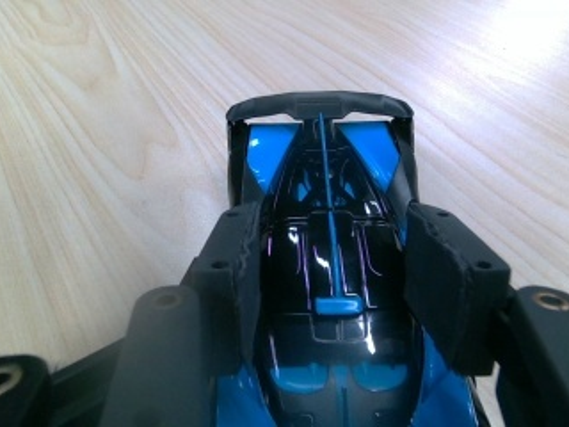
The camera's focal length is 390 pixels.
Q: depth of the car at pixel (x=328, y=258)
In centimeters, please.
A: 9.0 centimetres.
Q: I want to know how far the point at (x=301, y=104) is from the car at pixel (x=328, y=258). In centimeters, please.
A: 7.2 centimetres.
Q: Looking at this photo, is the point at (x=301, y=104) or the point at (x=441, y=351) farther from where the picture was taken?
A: The point at (x=301, y=104).
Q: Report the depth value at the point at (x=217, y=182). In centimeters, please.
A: 16.7 centimetres.
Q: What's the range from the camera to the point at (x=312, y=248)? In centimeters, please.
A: 9.2 centimetres.
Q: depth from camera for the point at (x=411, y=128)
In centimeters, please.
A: 13.7 centimetres.
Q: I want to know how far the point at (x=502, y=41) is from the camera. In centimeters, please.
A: 22.7 centimetres.
